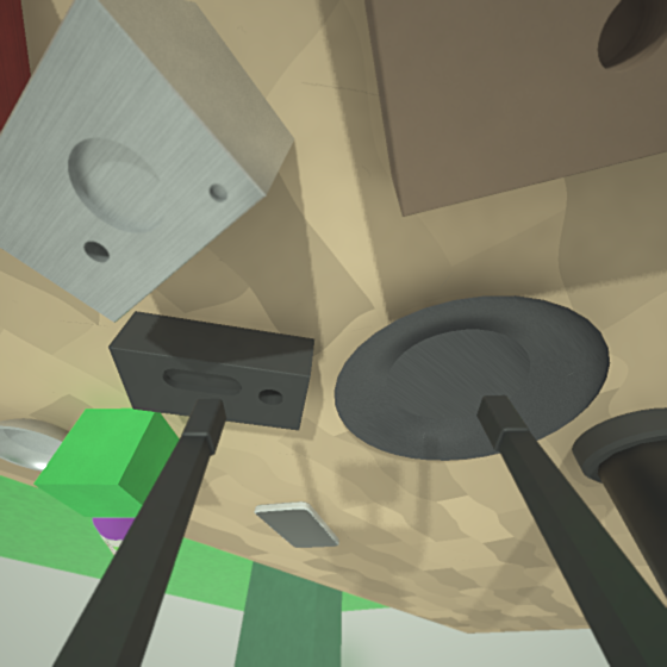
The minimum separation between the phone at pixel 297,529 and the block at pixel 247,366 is 8.0 inches.
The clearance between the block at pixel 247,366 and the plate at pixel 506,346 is 0.7 inches.
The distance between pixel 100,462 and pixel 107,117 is 9.5 inches.
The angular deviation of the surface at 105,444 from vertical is 0°.
